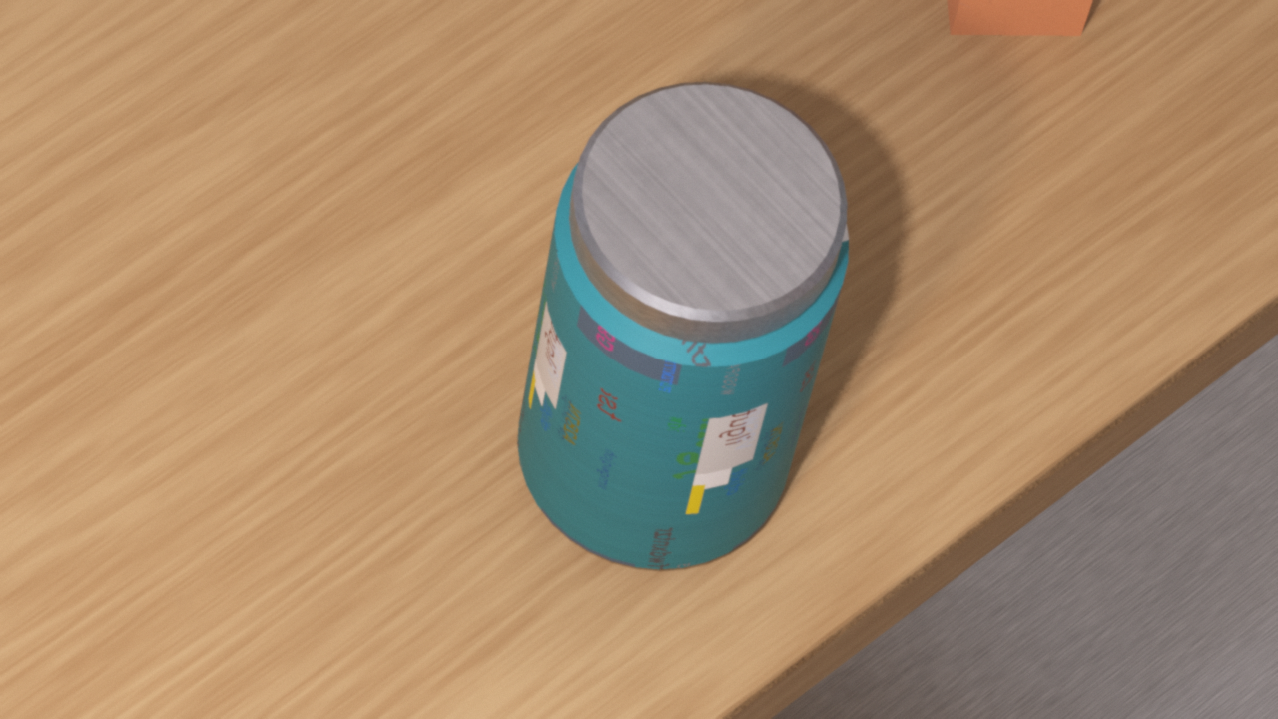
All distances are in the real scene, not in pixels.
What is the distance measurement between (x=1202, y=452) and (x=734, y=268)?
1.065 m

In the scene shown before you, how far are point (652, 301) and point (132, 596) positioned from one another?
0.610ft

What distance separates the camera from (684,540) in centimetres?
132.4

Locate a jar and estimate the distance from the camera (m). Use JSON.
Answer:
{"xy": [682, 324], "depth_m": 1.226}

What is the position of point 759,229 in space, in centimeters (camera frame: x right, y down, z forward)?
(2.9, -3.2, 123.4)

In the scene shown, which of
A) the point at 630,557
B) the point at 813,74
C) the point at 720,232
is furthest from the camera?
the point at 813,74

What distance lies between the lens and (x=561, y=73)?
1.414 m

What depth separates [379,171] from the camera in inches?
54.84

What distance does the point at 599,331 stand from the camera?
1.243 metres

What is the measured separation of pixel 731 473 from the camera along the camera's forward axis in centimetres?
129.5

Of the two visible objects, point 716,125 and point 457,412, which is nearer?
point 716,125

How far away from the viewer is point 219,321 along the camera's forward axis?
136.6cm

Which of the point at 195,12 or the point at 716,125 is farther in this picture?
the point at 195,12

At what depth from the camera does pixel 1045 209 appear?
140.9 centimetres

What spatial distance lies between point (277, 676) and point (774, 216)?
191 millimetres

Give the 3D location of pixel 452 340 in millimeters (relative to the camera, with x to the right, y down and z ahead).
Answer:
(-50, -5, 1371)

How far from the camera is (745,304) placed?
1.224 meters

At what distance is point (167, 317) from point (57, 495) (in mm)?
61
